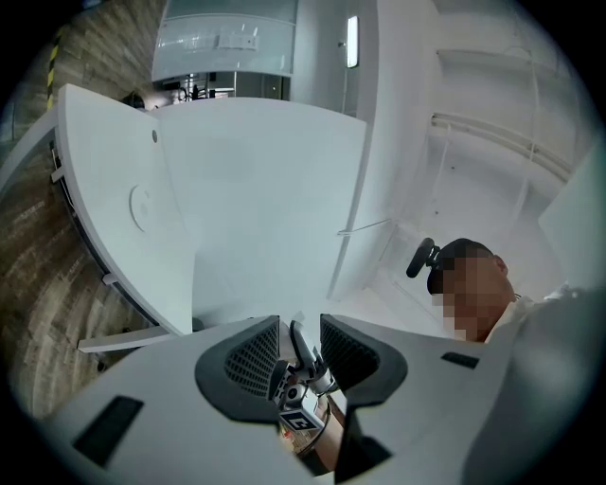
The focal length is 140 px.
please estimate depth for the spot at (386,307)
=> 2330mm
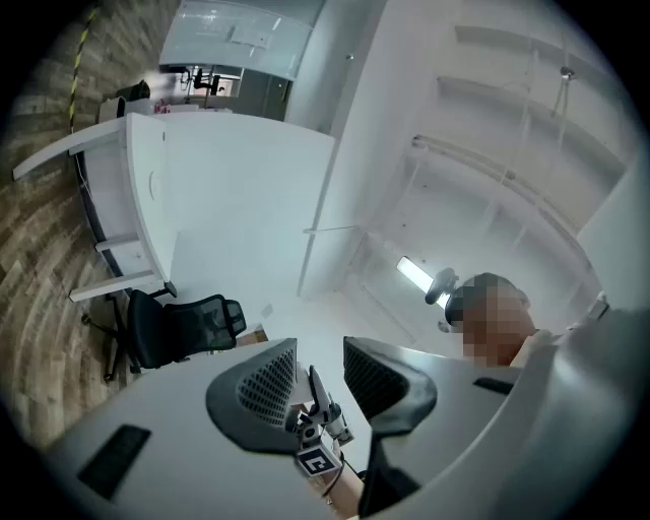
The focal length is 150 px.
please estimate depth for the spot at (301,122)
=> 2267mm
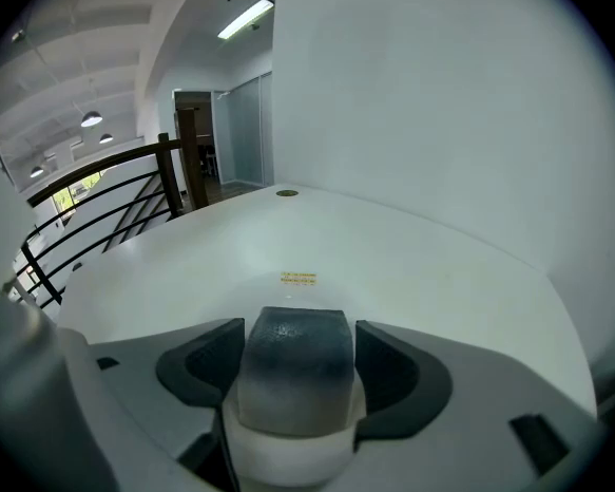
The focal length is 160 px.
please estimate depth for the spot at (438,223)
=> 313mm
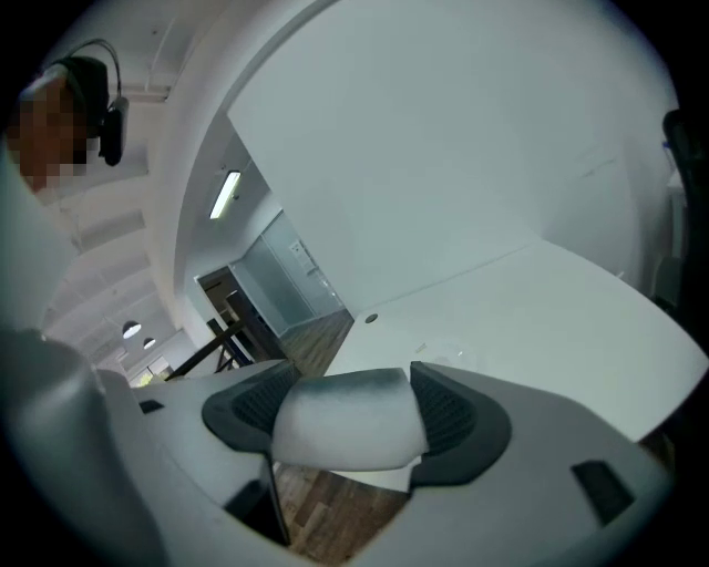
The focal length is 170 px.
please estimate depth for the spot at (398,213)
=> 569mm
